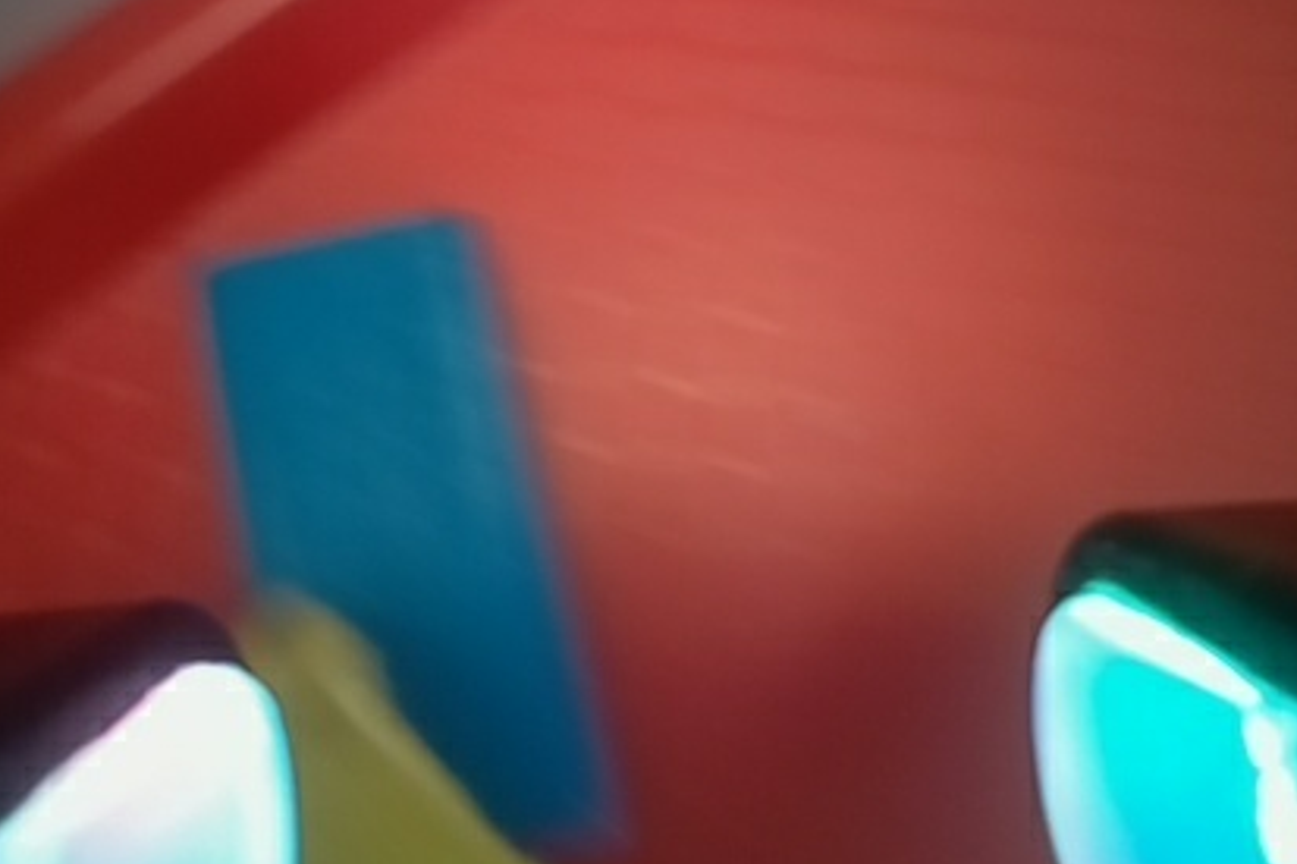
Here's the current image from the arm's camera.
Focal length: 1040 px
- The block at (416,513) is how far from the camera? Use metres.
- 0.105 m
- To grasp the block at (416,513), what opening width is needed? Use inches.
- 1.1 in
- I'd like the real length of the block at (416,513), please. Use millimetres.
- 55 mm
